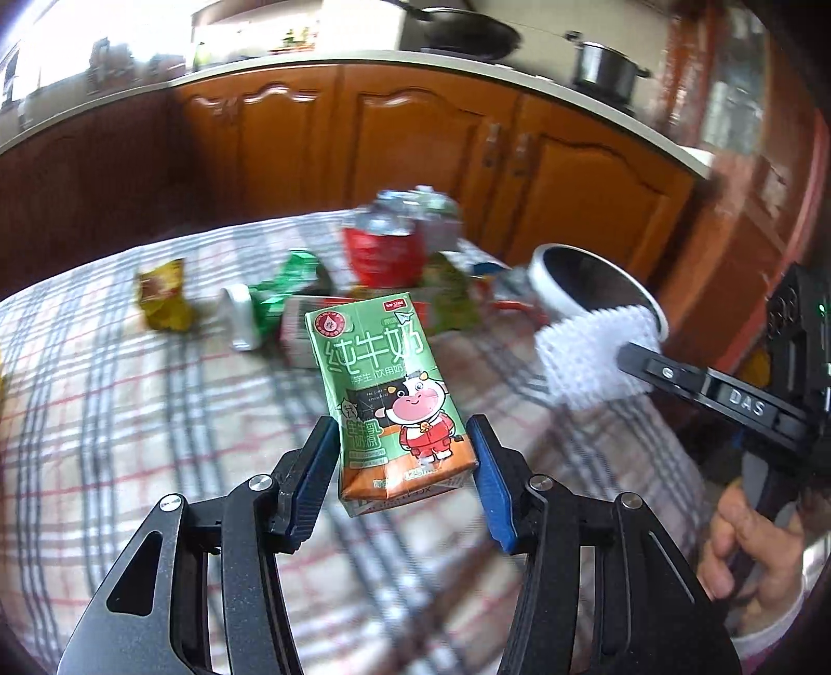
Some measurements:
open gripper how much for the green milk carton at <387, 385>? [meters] about 0.042 meters
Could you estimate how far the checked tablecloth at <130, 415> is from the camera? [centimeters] about 15.2 centimeters
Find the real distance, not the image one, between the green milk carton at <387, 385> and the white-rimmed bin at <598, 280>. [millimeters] about 444 millimeters
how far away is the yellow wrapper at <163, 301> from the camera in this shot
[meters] about 0.191 meters
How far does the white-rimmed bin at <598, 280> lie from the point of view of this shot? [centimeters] about 41.6 centimeters
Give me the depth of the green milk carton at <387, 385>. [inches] about 4.5 inches
